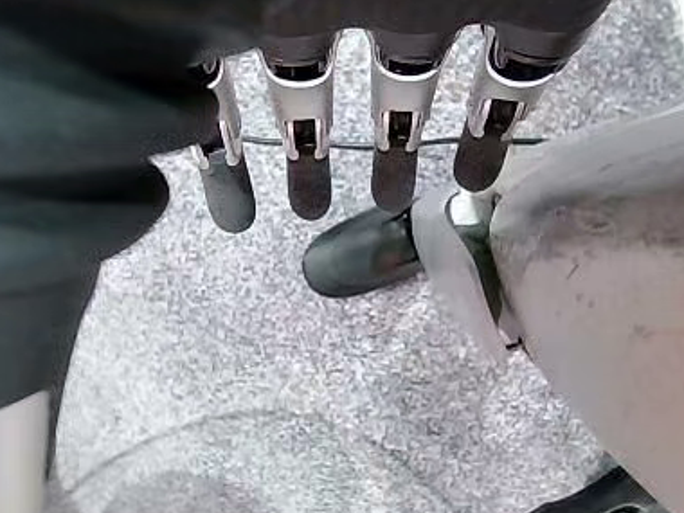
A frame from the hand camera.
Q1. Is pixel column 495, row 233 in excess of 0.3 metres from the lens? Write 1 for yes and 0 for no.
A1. 0

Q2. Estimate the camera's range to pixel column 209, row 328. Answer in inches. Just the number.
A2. 22.2

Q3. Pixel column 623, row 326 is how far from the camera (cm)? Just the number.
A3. 7.6

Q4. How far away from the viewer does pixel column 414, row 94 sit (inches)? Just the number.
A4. 5.6

